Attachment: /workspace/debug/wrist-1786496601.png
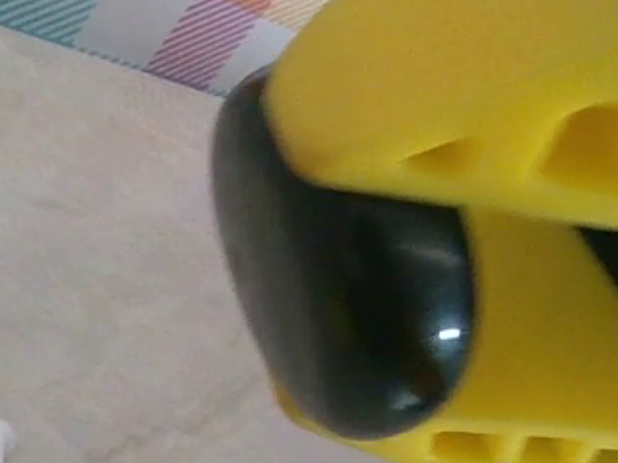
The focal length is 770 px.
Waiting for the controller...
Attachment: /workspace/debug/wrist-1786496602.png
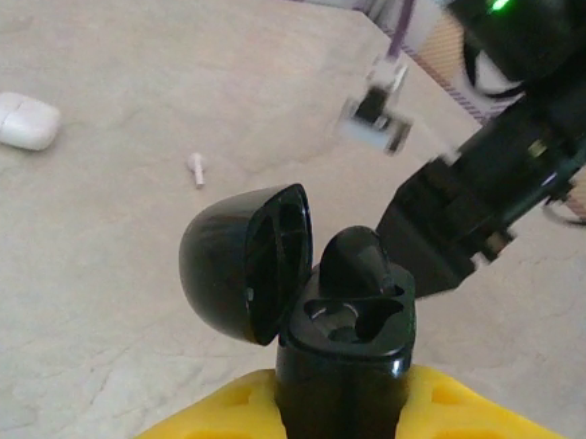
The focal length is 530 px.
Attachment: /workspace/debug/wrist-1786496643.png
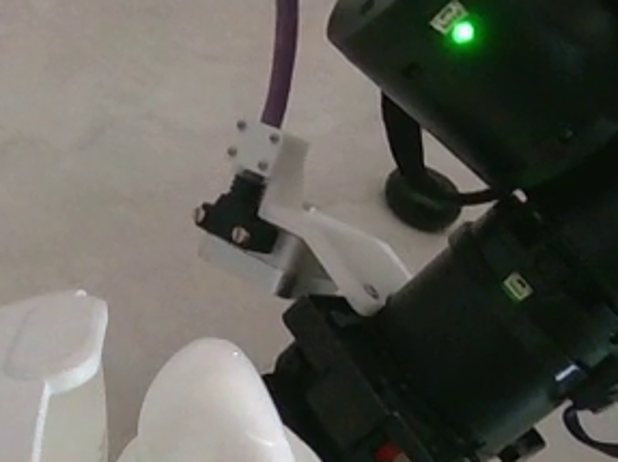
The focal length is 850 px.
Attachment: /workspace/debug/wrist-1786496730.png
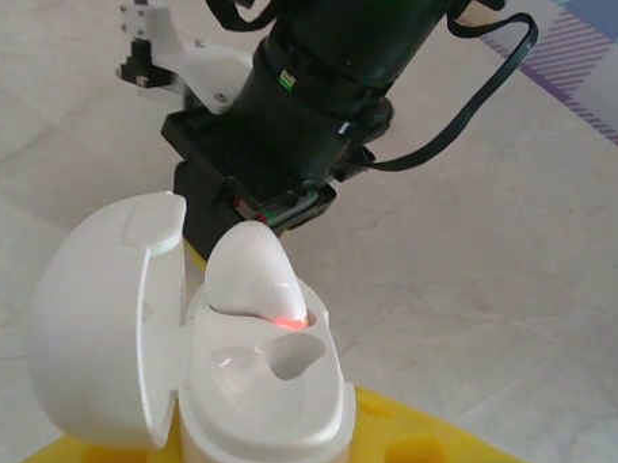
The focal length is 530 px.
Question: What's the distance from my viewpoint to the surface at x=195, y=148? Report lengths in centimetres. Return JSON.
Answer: {"estimate_cm": 22.4}

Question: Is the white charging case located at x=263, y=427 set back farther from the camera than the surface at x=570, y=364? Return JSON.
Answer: {"estimate": false}

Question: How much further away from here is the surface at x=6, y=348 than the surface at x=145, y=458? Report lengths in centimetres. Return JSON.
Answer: {"estimate_cm": 18.4}

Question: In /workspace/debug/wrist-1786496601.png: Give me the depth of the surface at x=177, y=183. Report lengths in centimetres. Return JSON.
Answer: {"estimate_cm": 56.4}

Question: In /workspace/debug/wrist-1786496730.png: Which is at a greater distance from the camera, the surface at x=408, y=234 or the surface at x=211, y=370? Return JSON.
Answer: {"estimate": "surface at x=408, y=234"}

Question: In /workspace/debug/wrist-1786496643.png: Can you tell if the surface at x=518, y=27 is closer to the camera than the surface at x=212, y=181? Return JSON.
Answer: {"estimate": true}

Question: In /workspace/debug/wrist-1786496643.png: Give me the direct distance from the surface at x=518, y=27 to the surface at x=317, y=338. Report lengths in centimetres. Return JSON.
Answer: {"estimate_cm": 9.4}

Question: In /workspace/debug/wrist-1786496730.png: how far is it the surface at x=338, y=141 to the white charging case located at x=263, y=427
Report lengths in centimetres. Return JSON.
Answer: {"estimate_cm": 18.3}

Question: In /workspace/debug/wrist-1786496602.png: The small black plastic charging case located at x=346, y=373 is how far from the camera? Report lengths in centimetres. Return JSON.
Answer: {"estimate_cm": 7.1}

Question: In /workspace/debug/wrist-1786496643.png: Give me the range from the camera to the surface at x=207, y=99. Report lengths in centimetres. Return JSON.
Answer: {"estimate_cm": 54.6}

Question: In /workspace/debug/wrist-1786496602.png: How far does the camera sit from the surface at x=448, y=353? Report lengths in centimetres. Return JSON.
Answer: {"estimate_cm": 40.8}

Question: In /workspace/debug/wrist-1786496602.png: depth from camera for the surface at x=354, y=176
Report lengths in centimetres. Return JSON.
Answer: {"estimate_cm": 53.3}

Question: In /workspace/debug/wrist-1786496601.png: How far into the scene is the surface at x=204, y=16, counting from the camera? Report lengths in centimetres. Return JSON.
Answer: {"estimate_cm": 69.9}

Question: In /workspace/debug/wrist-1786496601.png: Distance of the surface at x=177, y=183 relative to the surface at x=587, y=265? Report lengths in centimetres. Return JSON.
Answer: {"estimate_cm": 45.5}

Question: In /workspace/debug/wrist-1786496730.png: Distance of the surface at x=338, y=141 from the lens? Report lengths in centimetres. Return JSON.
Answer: {"estimate_cm": 23.2}

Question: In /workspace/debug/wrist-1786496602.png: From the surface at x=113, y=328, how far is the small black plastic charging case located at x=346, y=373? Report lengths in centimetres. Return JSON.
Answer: {"estimate_cm": 27.1}

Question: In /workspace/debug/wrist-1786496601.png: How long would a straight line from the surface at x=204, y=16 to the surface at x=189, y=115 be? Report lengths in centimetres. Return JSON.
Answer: {"estimate_cm": 9.9}

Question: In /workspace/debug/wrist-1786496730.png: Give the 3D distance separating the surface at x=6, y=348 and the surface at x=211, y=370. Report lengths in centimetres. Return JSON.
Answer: {"estimate_cm": 23.4}

